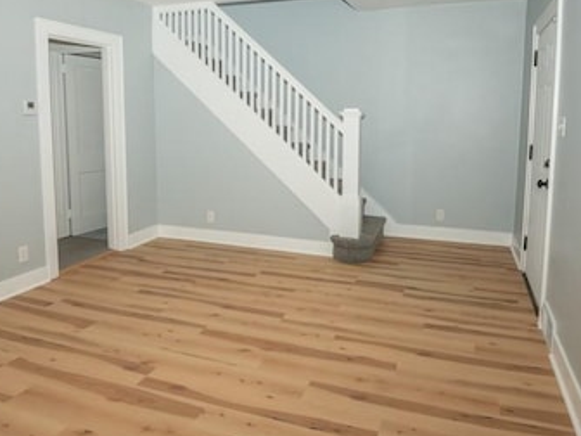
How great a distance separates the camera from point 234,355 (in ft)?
8.51

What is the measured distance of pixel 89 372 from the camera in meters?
2.41

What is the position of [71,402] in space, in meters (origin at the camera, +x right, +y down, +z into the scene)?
(-1.08, 0.88, 2.18)

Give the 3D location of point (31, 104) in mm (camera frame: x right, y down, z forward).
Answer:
(-2071, -919, 3223)

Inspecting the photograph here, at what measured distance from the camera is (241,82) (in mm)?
4262

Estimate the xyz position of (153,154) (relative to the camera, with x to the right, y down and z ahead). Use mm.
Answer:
(-1566, -742, 4685)

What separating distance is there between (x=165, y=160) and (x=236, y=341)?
8.72 ft

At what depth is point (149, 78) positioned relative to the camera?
4.44m

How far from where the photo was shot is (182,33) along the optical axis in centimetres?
431

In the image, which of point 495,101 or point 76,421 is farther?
point 495,101

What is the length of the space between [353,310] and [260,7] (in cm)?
375

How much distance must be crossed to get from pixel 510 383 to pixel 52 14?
4102mm

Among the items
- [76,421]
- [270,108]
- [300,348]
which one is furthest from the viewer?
[270,108]

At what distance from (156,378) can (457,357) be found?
1.69 m

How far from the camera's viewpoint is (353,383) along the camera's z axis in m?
2.35

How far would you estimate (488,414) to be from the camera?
213 centimetres

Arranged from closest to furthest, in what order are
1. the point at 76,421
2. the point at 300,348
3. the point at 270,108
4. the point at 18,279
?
the point at 76,421, the point at 300,348, the point at 18,279, the point at 270,108

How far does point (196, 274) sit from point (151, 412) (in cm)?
178

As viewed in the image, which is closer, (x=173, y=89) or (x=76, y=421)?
(x=76, y=421)

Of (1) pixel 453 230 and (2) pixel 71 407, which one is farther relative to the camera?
(1) pixel 453 230

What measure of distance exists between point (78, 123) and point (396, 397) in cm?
442

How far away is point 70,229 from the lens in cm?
499

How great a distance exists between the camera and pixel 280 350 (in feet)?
8.70
